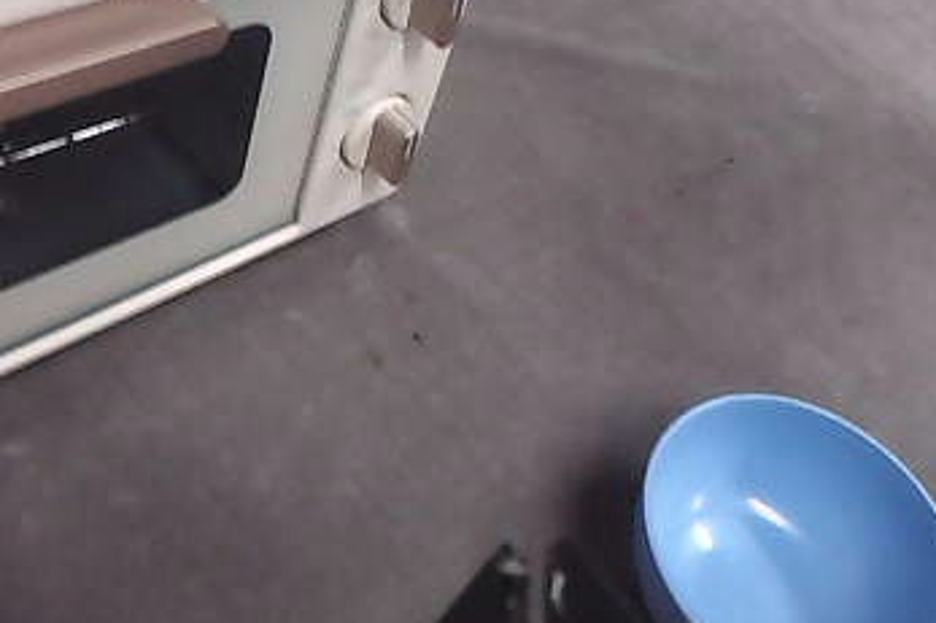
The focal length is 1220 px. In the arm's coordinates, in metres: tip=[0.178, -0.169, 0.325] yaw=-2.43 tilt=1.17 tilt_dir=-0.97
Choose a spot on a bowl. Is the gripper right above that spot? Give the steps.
Bowl: at (805, 559)
Where the gripper would land: below the image
Offset right in the image ≈ 0.195 m
Offset up in the image ≈ 0.217 m
Image right, in the arm's axes = (cos(yaw), sin(yaw)) = (cos(-2.43), sin(-2.43)) = (-0.757, -0.653)
Image up, in the arm's axes = (-sin(yaw), cos(yaw)) = (0.653, -0.757)
Move = offset right × image right + offset up × image up = 0.195 × (-0.757, -0.653) + 0.217 × (0.653, -0.757) = (-0.006, -0.292) m
New position = tip + move = (0.178, -0.169) + (-0.006, -0.292) = (0.172, -0.461) m
Length of the move = √((-0.006)² + (-0.292)²) = 0.292 m
Lined up (within 0.02 m)? 0.292 ≥ 0.02, so no
